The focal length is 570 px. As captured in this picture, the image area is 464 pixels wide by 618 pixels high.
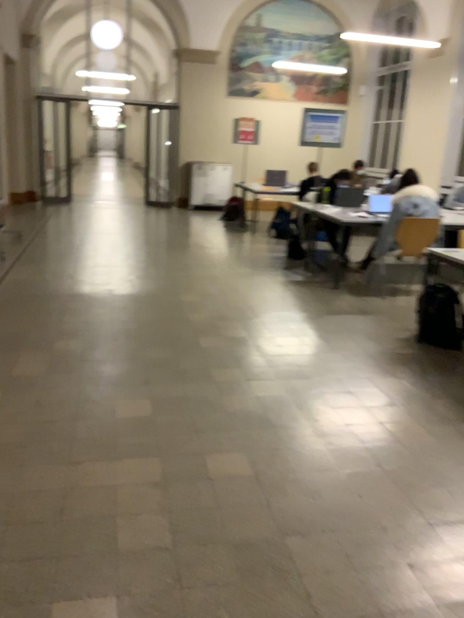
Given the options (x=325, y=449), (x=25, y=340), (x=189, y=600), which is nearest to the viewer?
(x=189, y=600)

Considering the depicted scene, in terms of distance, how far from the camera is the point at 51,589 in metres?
1.80

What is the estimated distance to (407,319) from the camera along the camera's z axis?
487 centimetres

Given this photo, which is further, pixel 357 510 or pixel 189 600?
pixel 357 510

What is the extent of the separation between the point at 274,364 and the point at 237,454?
1169 millimetres

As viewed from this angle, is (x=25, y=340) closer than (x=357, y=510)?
No

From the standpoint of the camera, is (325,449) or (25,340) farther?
(25,340)

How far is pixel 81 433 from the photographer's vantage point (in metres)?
2.72

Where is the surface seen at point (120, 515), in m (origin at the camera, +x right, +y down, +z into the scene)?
(-0.42, 0.78, 2.16)

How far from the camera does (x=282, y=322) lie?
15.1 feet

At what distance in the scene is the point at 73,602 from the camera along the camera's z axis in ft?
5.75

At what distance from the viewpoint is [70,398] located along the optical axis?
10.0ft

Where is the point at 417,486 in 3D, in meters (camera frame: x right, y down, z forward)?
(0.80, 0.77, 2.49)

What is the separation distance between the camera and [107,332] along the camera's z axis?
4.06 meters

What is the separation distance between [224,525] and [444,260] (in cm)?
295

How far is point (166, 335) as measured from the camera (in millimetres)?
4097

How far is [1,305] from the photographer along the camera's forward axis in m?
4.50

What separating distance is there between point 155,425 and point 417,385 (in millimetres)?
1692

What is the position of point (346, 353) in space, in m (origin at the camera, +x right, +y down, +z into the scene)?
(0.80, 0.31, 4.00)

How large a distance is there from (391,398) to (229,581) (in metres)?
1.77

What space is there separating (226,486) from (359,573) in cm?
65

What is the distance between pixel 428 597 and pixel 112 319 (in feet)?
9.94

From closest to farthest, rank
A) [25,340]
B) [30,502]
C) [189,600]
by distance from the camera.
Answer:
[189,600], [30,502], [25,340]
